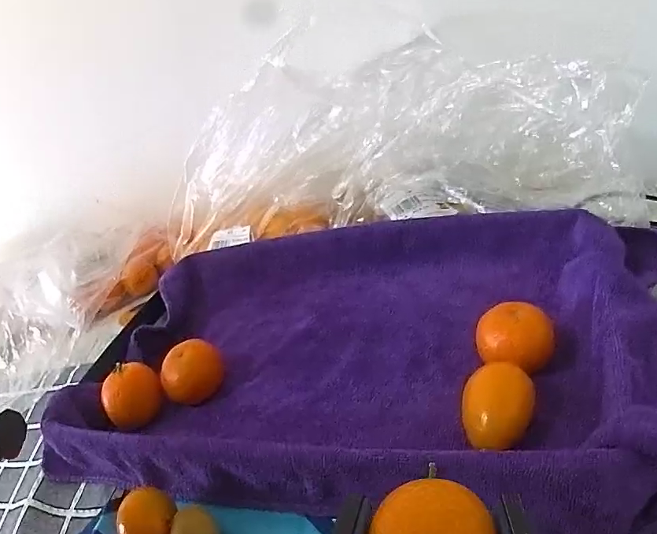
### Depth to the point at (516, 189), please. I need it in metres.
0.371m or so.

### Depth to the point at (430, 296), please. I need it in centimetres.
About 31.0cm from the camera.

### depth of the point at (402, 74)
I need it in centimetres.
That's 42.9cm.

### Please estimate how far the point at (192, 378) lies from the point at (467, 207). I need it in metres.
Approximately 0.228m.

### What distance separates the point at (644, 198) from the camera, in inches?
Maybe 13.2in.

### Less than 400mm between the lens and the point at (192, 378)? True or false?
true

